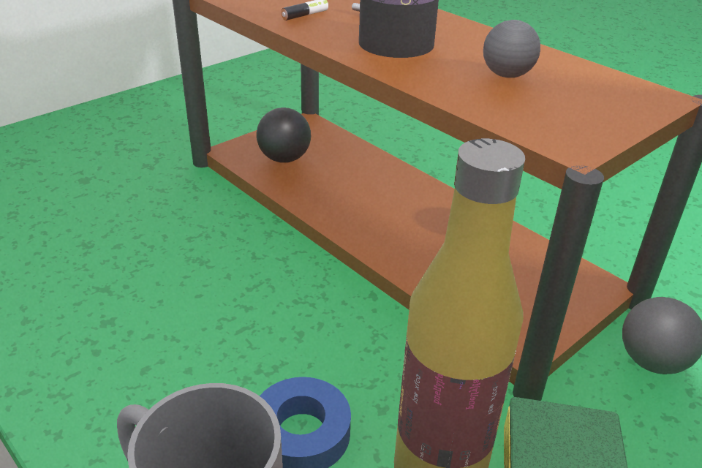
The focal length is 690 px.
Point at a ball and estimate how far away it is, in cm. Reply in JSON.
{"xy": [511, 48], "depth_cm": 46.9}
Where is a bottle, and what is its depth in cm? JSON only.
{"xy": [463, 320], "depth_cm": 33.8}
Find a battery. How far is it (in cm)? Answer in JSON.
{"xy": [304, 9], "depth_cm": 58.6}
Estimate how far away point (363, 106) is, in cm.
87.5
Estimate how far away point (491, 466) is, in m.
0.447
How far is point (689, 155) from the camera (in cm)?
48.7
